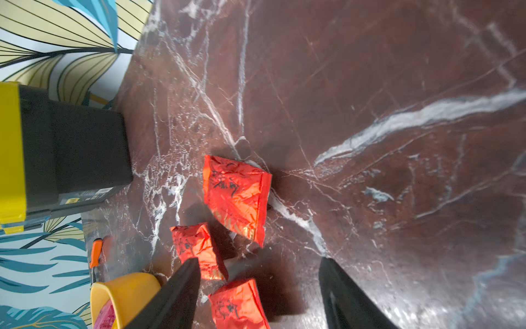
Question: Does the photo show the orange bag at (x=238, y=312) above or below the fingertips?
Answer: Below.

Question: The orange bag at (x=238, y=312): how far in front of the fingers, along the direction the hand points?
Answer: 2.6 cm.

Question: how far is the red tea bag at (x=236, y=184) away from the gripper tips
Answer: 7.1 cm.

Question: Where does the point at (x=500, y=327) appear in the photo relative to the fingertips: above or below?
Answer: Below.

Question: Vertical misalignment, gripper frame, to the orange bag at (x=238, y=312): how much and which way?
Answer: 9.2 cm down.

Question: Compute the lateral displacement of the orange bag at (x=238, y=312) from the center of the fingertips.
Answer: 1.8 cm left.

